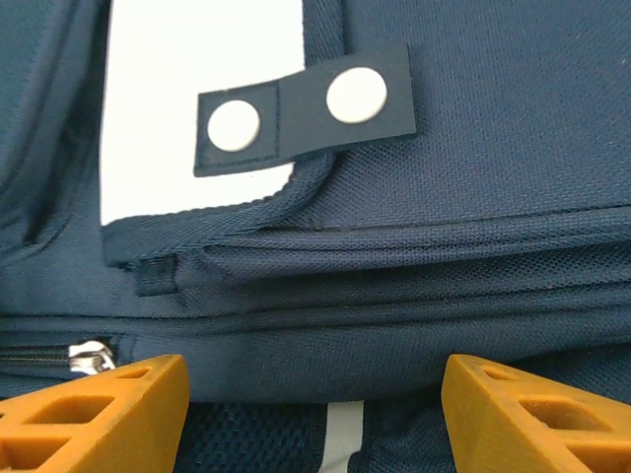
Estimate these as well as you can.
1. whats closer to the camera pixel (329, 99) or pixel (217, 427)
Pixel (329, 99).
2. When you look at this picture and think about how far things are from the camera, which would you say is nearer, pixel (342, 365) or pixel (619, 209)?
Pixel (619, 209).
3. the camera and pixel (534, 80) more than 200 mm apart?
No.
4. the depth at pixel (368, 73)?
89 mm.
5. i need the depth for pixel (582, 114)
84 mm.
